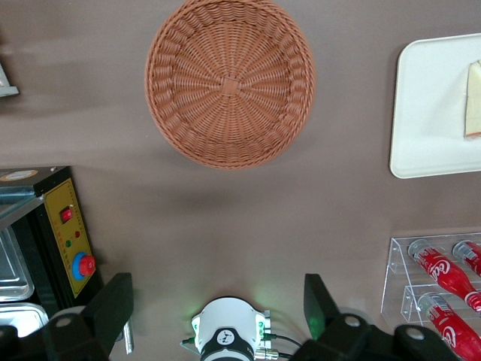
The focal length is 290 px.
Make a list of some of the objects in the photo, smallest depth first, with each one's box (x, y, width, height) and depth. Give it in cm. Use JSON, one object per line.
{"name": "red cola bottle", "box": [418, 293, 63, 68], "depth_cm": 53.0}
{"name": "round wicker basket", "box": [145, 0, 170, 169], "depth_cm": 53.9}
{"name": "red cola bottle", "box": [408, 239, 73, 73], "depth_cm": 57.4}
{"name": "white rectangular tray", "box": [390, 34, 91, 144], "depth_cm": 59.3}
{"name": "clear acrylic rack", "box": [381, 233, 100, 101], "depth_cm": 72.0}

